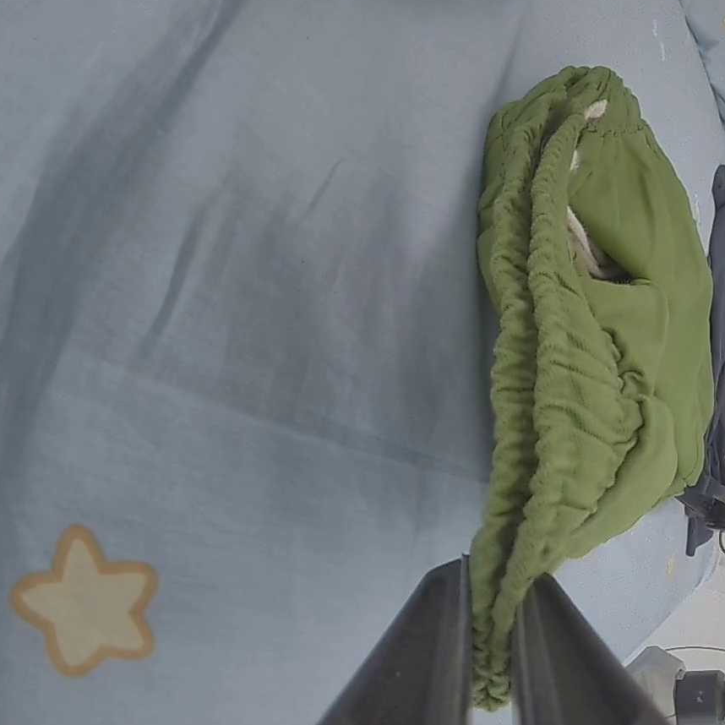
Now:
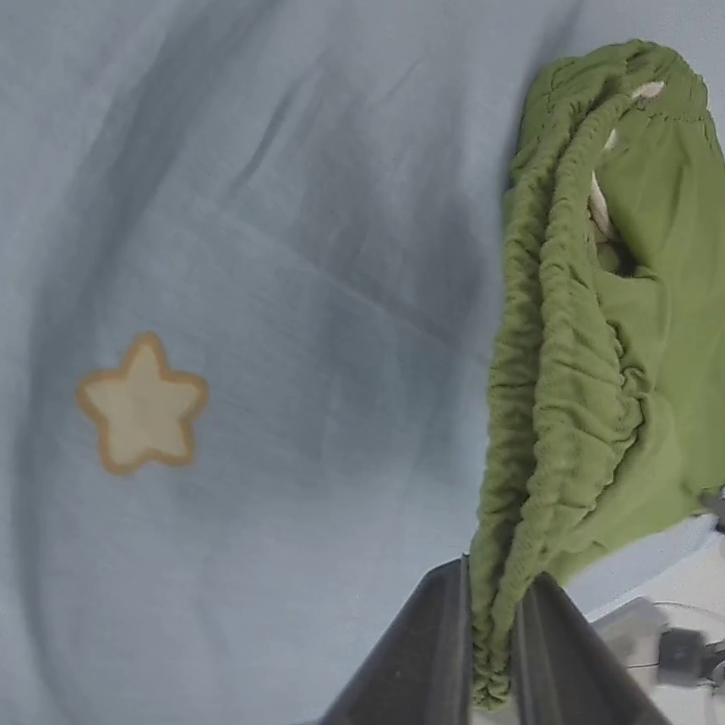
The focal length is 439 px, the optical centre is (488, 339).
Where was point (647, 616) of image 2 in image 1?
[662, 665]
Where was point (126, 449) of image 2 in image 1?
[78, 650]
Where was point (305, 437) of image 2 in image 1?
[273, 599]
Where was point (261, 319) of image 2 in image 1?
[200, 488]
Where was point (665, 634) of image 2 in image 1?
[682, 679]
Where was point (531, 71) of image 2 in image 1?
[465, 151]
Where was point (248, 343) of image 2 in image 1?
[190, 517]
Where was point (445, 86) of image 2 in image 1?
[374, 185]
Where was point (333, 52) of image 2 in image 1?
[241, 168]
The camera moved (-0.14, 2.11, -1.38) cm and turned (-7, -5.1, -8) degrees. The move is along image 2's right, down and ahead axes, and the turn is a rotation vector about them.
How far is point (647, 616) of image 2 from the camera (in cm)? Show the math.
Match in image 1: (662, 665)
Lens distortion: too large to triangulate
Depth by eye: about 53.1 cm
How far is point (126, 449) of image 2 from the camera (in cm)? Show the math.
Match in image 1: (78, 650)
Lens distortion: too large to triangulate
Depth by eye: about 9.4 cm
